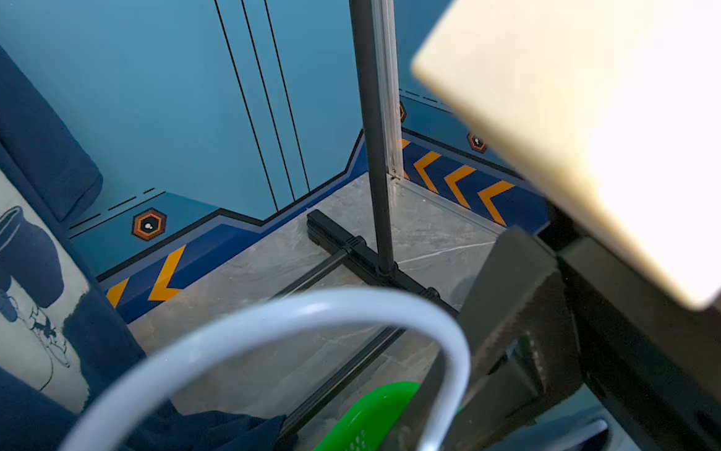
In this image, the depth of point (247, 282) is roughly 0.689 m.
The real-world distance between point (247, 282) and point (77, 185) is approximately 0.276 m.
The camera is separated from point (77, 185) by 0.465 m.
